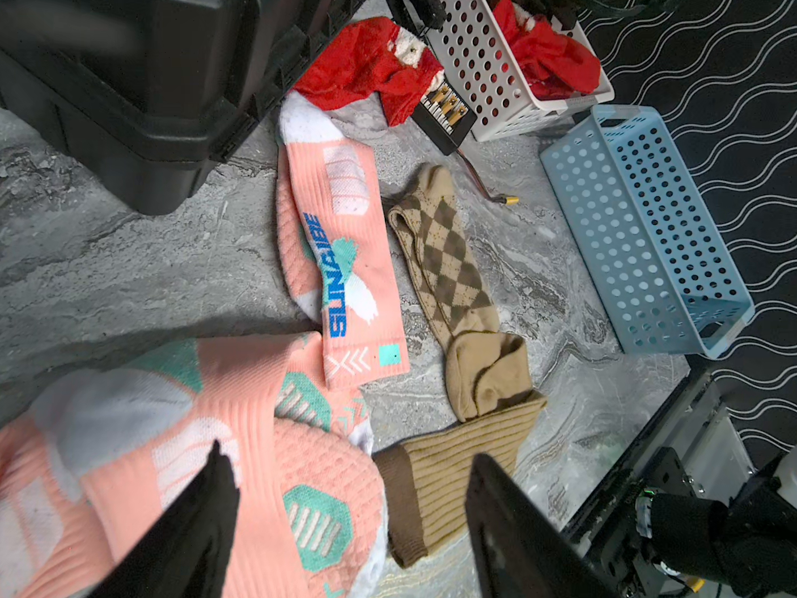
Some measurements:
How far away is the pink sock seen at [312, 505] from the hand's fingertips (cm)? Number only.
15.9
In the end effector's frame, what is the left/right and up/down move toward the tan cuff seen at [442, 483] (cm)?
6.8 to the right / 18.4 down
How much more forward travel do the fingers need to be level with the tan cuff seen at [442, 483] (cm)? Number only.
12.5
